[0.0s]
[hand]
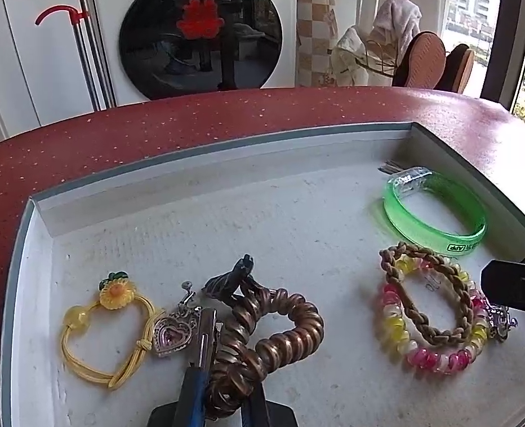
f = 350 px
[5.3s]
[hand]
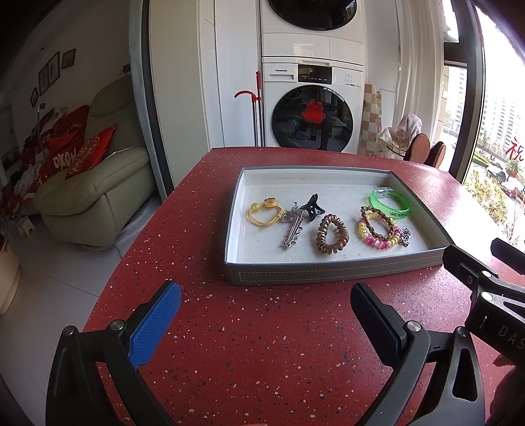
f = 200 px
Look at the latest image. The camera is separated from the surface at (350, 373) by 12.6 centimetres.
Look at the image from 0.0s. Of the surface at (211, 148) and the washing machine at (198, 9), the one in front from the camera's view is the surface at (211, 148).
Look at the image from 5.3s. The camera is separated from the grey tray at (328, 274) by 19.1 centimetres.
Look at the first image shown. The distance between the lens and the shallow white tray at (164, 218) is 21.1 centimetres.
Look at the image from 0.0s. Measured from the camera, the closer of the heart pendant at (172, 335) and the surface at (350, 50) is the heart pendant at (172, 335).
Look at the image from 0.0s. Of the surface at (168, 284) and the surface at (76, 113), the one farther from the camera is the surface at (76, 113).
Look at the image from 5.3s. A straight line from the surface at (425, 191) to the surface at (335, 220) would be 29.8 centimetres long.
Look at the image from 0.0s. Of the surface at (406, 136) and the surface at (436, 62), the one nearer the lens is the surface at (406, 136).
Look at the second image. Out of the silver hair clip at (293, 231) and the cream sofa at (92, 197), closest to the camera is the silver hair clip.
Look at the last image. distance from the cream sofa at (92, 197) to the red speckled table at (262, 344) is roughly 91.4 centimetres
